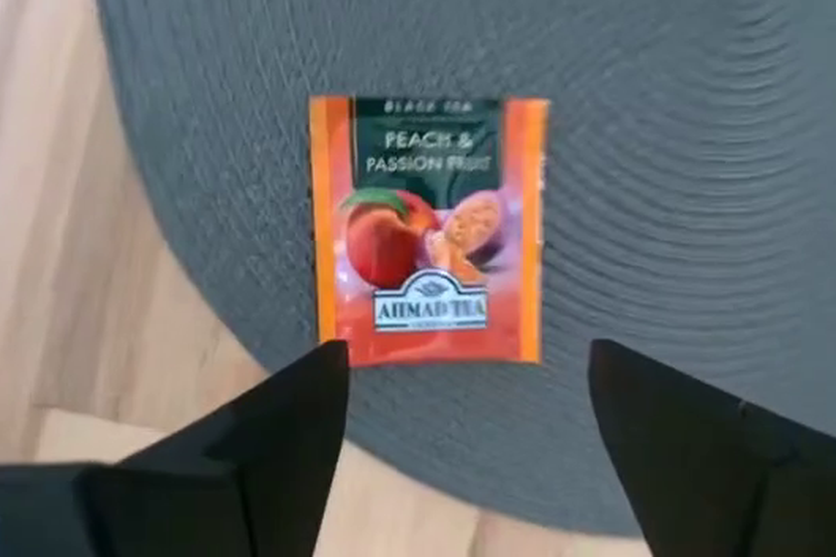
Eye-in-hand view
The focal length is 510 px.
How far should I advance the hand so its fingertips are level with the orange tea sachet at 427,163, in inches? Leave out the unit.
2.0
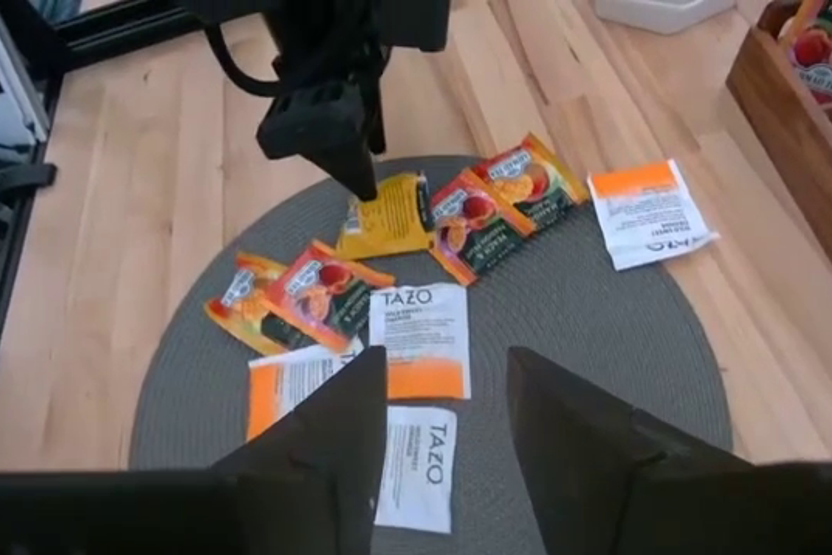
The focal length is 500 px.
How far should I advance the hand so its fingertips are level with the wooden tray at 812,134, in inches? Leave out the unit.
8.6
